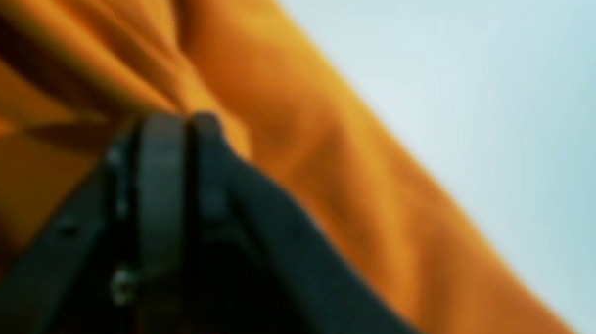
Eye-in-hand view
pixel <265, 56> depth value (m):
0.149
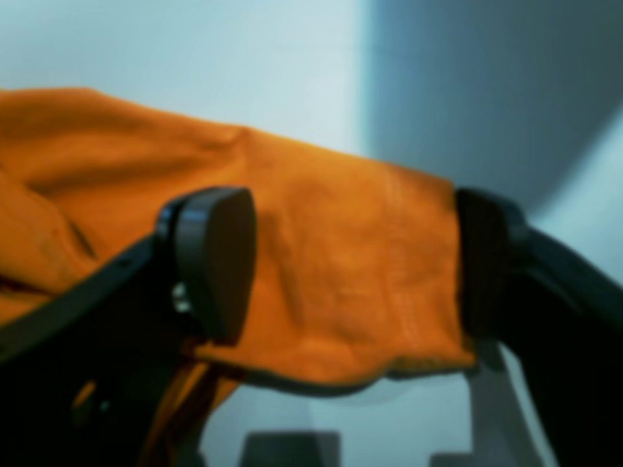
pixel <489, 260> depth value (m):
0.076
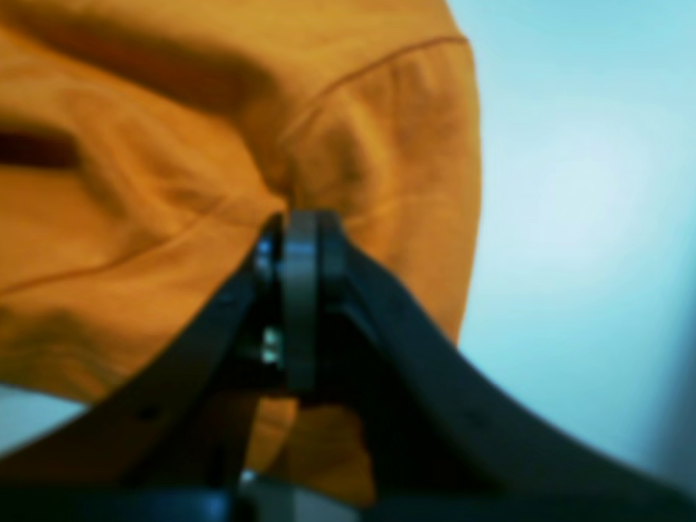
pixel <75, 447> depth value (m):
0.049
